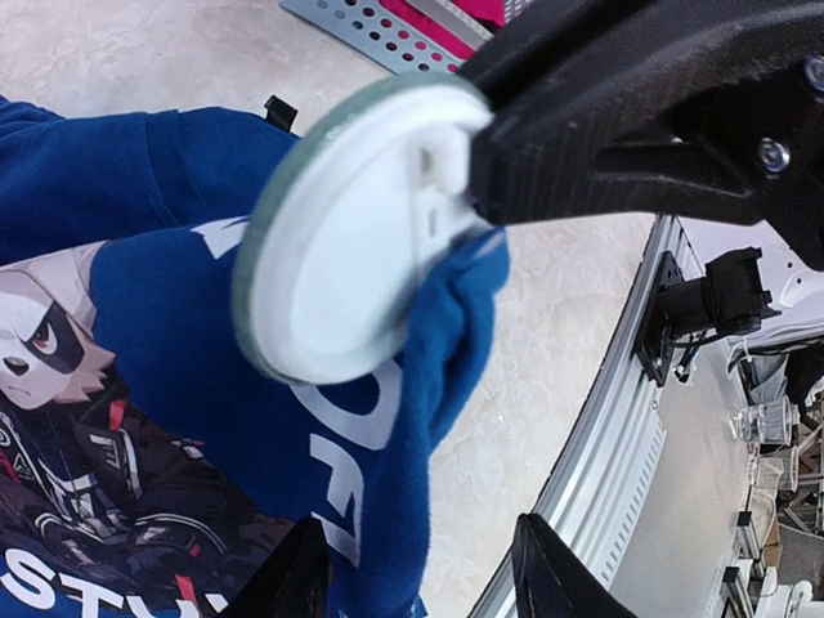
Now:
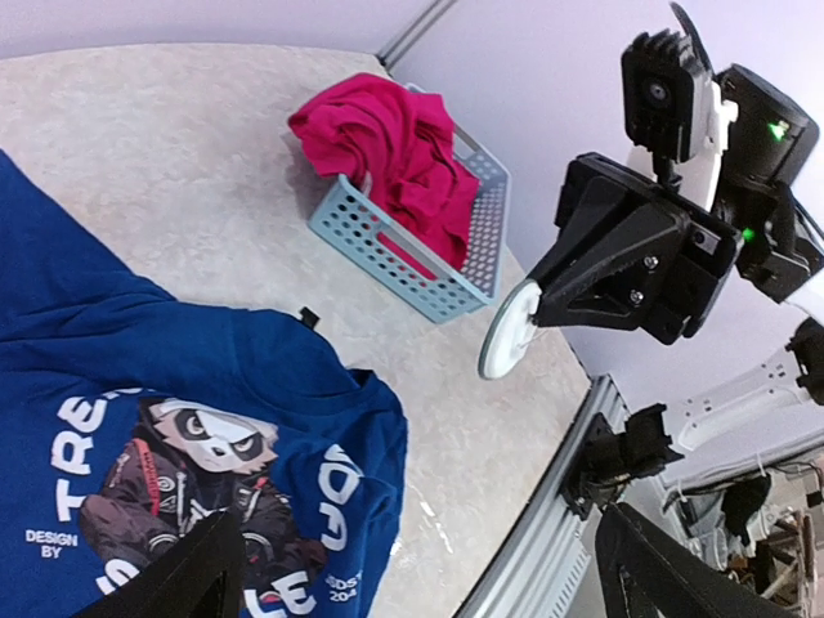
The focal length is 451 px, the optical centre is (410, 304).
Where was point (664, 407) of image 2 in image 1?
[759, 253]
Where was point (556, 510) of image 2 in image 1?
[632, 375]
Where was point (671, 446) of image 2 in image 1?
[770, 303]
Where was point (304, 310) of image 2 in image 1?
[272, 102]
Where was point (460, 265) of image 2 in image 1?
hidden
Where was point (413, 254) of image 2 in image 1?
[440, 20]
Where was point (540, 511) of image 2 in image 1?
[614, 379]
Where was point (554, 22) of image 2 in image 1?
out of view
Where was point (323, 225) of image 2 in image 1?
[302, 1]
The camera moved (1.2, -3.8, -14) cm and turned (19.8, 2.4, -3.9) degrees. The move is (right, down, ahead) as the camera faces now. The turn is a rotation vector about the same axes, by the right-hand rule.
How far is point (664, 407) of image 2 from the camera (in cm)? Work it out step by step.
In image 1: (759, 253)
Lens distortion: too large to triangulate
Depth by eye ≈ 51.5 cm
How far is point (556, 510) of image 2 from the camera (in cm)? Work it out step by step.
In image 1: (632, 375)
Lens distortion: too large to triangulate
Depth by eye ≈ 51.7 cm
